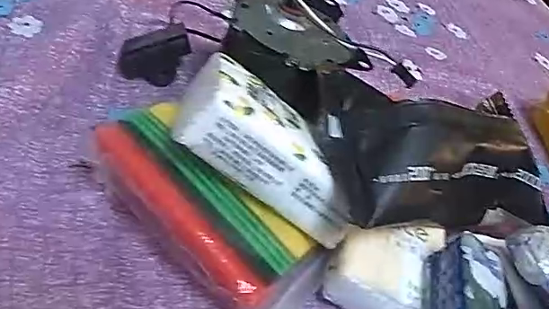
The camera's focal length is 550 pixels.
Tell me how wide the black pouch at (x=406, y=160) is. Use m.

0.048

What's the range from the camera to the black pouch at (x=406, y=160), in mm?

194

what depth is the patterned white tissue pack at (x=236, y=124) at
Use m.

0.181

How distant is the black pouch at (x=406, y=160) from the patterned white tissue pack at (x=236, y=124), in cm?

6.4

